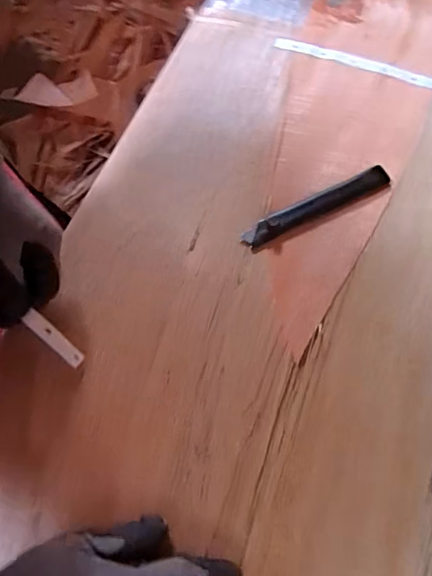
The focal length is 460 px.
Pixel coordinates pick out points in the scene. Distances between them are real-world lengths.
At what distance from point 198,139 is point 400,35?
250mm

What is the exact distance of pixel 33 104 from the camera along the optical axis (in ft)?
4.354

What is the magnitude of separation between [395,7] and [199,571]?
1.969 feet

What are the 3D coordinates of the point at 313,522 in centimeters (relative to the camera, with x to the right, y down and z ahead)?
(7.4, 17.8, 34.7)

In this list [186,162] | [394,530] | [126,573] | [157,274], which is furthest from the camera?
[186,162]

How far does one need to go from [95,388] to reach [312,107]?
0.349 metres

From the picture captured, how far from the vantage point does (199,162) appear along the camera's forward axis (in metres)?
0.464

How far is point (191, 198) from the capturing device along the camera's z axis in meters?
0.446

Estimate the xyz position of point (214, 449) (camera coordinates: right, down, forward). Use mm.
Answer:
(-1, 128, 364)

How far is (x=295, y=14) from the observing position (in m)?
0.519

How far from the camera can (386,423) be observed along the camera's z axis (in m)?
0.367

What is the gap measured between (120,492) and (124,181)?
0.931 ft

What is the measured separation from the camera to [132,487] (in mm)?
353

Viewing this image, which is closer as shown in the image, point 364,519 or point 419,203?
point 364,519

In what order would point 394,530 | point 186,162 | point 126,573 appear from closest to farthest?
point 126,573 → point 394,530 → point 186,162

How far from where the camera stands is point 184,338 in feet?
1.290

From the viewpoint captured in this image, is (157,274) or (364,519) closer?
(364,519)

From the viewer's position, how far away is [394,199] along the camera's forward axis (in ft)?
1.416

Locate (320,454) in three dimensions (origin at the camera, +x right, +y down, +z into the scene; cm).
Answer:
(8.3, 13.2, 36.2)

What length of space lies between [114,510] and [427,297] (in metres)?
0.312

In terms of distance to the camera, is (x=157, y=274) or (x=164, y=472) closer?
(x=164, y=472)

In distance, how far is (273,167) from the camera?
0.450 m

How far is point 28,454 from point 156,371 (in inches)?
4.92
